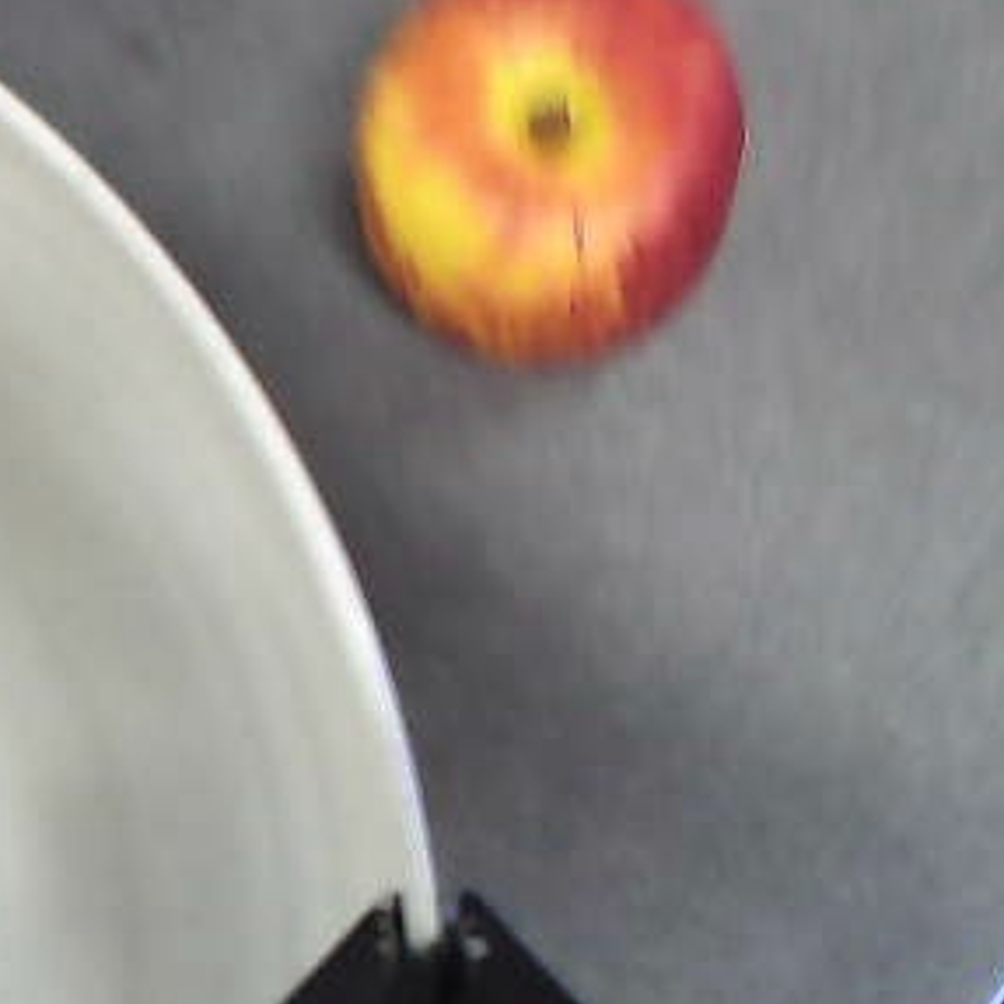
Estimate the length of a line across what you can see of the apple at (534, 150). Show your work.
Physical size ≈ 7.3 cm
Opposite edges: (355, 150), (739, 150)
Size in pixels = 739 - 355 = 384 px
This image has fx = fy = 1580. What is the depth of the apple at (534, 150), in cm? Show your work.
Distance from the camera = focal length · physical size / size in pixels = 1580 · 7.3 / 384 = 30.0 cm
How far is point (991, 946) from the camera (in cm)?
29.8
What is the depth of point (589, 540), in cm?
32.8
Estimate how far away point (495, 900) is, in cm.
31.0
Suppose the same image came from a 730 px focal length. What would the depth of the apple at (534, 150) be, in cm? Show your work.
Distance from the camera = focal length · physical size / size in pixels = 730 · 7.3 / 384 = 13.9 cm
